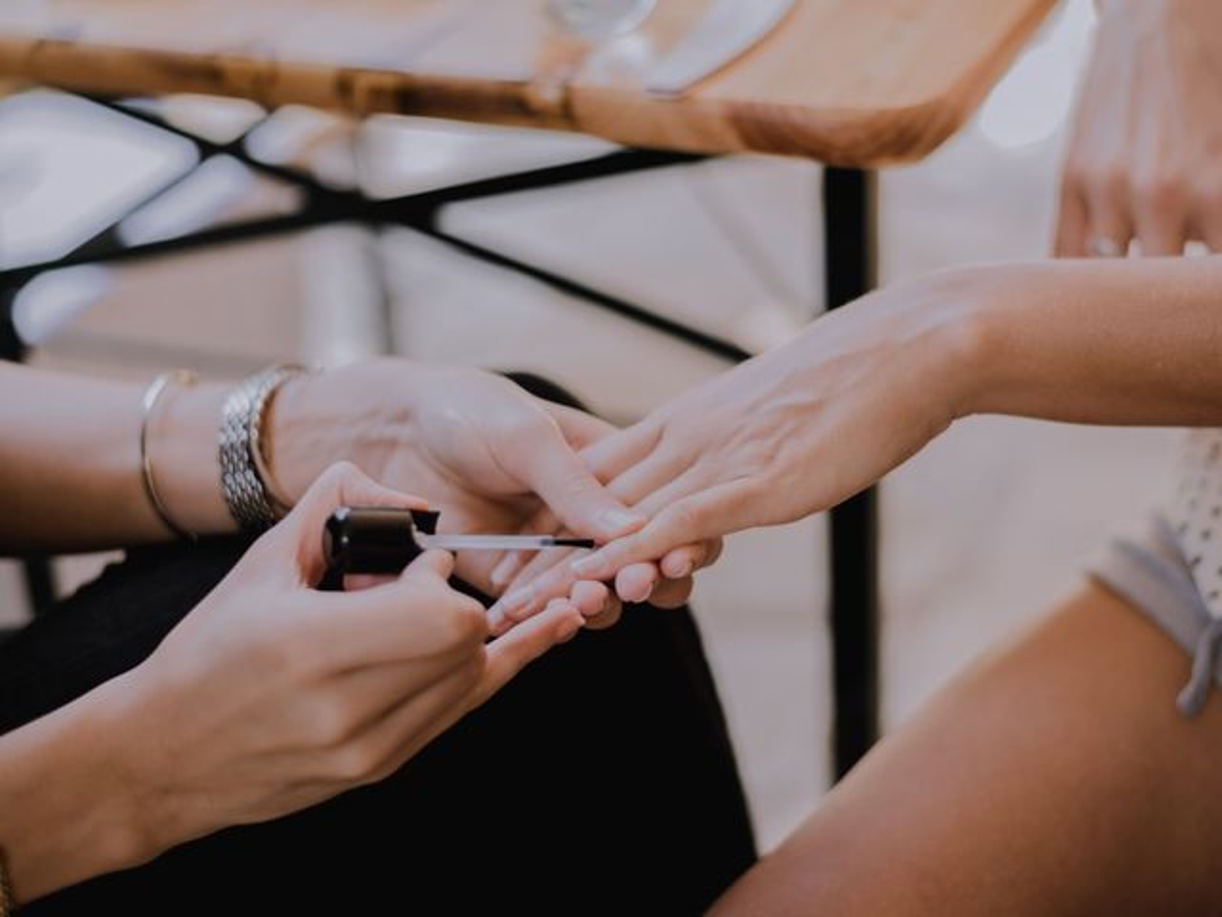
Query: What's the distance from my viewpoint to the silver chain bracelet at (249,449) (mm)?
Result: 816 mm.
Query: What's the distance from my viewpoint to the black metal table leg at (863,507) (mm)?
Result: 980 mm.
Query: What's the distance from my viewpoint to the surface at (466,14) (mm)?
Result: 911 mm.
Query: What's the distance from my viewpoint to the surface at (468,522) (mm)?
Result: 825 mm.
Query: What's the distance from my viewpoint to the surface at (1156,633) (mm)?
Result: 804 mm.
